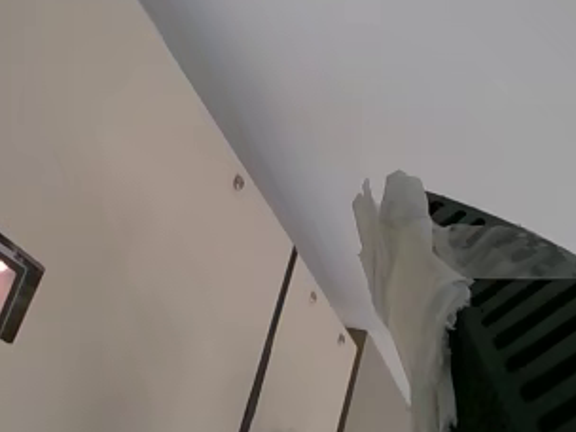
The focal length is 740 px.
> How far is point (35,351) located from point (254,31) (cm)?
29.7 centimetres.
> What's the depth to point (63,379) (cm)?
48.9 centimetres.
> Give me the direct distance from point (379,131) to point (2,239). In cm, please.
34.7 centimetres.
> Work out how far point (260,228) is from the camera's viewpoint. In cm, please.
74.3 centimetres.
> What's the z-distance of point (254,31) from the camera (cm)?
58.5 centimetres.
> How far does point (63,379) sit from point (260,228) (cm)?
29.9 centimetres.
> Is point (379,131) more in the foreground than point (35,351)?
No.
